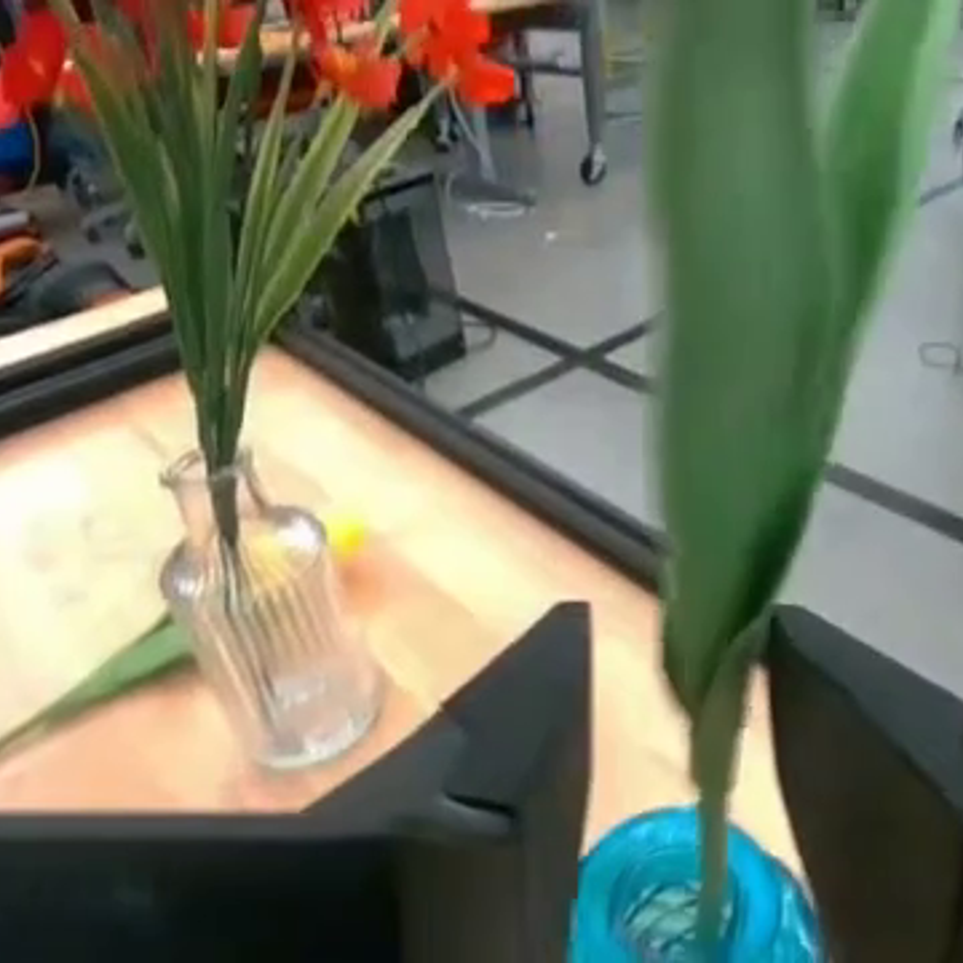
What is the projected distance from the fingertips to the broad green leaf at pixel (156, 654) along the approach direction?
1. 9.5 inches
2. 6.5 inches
1.

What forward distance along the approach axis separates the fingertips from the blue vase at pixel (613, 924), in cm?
1.5 centimeters

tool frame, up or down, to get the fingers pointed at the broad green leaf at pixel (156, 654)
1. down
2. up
1.

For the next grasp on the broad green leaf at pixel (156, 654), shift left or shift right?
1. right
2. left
2.

